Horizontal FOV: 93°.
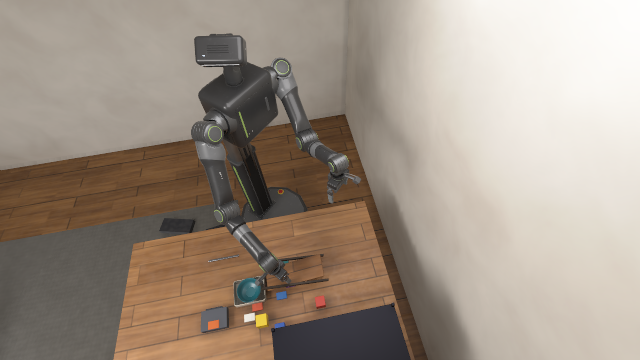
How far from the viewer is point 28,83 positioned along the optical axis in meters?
2.39

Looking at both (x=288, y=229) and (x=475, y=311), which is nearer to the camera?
(x=475, y=311)

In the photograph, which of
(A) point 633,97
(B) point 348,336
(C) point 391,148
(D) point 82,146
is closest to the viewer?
(A) point 633,97

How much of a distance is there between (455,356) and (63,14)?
317.1cm

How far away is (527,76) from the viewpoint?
78.3cm

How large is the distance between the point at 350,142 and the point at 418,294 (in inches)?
62.95

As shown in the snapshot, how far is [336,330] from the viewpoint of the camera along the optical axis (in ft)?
3.84

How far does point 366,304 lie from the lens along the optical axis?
4.800 ft

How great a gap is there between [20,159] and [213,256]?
9.067 ft

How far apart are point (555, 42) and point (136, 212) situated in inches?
117.96

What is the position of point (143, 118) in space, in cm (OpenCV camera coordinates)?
(-164.5, -57.3, 285.0)

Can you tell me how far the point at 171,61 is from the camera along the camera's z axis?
245.7 centimetres

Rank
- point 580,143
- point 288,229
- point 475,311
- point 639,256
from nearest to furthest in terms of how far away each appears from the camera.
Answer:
point 639,256 < point 580,143 < point 475,311 < point 288,229

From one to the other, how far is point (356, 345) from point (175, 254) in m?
1.07

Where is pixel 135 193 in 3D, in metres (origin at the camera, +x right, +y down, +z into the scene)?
(-1.695, 0.124, 2.808)

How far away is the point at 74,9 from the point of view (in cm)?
204.4

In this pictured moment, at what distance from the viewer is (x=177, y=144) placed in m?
3.13

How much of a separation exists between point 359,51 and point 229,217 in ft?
5.39

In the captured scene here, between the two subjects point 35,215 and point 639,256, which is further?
point 35,215

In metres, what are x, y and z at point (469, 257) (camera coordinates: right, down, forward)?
(0.602, 0.312, 1.230)

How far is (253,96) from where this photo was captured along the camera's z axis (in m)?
1.30

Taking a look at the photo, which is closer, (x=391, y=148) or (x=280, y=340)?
(x=280, y=340)

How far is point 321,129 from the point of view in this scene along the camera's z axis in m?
3.17
